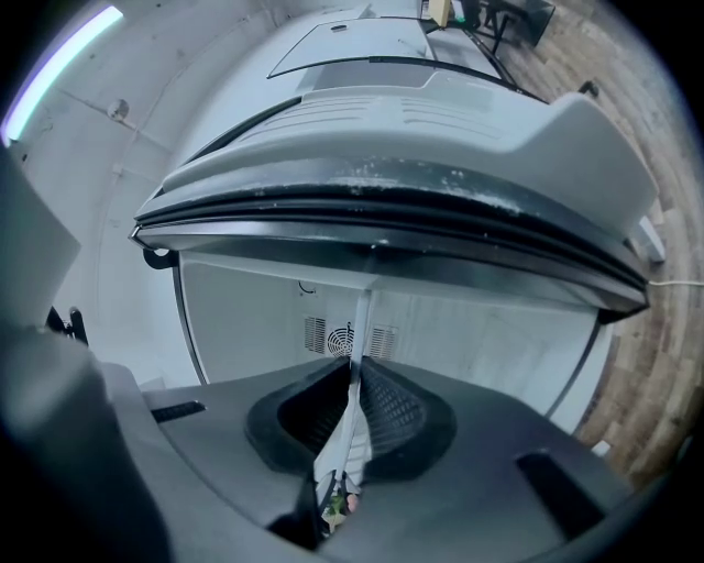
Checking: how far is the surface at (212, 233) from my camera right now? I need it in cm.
5.7 centimetres.
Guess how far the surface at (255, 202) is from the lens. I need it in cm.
5.1 centimetres.
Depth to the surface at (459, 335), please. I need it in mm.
273 millimetres.
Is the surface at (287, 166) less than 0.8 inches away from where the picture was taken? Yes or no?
No.
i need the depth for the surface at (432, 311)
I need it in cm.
29.5 centimetres.
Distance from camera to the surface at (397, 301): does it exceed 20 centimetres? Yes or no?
Yes.
